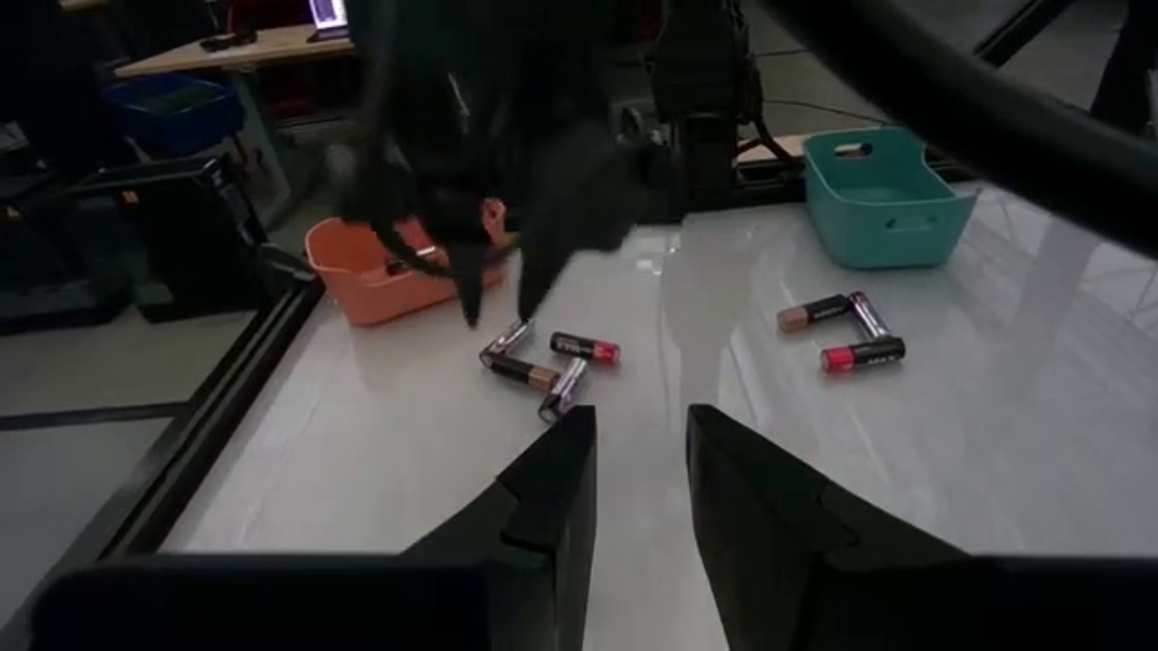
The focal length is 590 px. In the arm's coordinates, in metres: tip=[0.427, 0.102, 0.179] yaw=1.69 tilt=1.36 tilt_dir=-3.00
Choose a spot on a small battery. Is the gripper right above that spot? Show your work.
Small battery: pixel (561, 387)
Going straight down, the gripper lands: below the image
Offset right in the image ≈ -0.042 m
Offset up in the image ≈ 0.211 m
Image right, in the arm's axes = (cos(yaw), sin(yaw)) = (cos(1.69), sin(1.69)) = (-0.119, 0.993)
Image up, in the arm's axes = (-sin(yaw), cos(yaw)) = (-0.993, -0.119)
Move = offset right · image right + offset up · image up = -0.042 · (-0.119, 0.993) + 0.211 · (-0.993, -0.119) = (-0.205, -0.067) m
New position = tip + move = (0.427, 0.102) + (-0.205, -0.067) = (0.222, 0.035) m
Distance to move = √((-0.205)² + (-0.067)²) = 0.216 m
Lined up (within 0.02 m)? 0.216 ≥ 0.02, so no
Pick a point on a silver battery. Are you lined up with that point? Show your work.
Silver battery: pixel (871, 322)
Going straight down, the gripper lands: below the image
Offset right in the image ≈ 0.162 m
Offset up in the image ≈ 0.244 m
Image right, in the arm's axes = (cos(yaw), sin(yaw)) = (cos(1.69), sin(1.69)) = (-0.119, 0.993)
Image up, in the arm's axes = (-sin(yaw), cos(yaw)) = (-0.993, -0.119)
Move = offset right · image right + offset up · image up = 0.162 · (-0.119, 0.993) + 0.244 · (-0.993, -0.119) = (-0.262, 0.132) m
New position = tip + move = (0.427, 0.102) + (-0.262, 0.132) = (0.165, 0.234) m
Distance to move = √((-0.262)² + 0.132²) = 0.293 m
Lined up (within 0.02 m)? 0.293 ≥ 0.02, so no
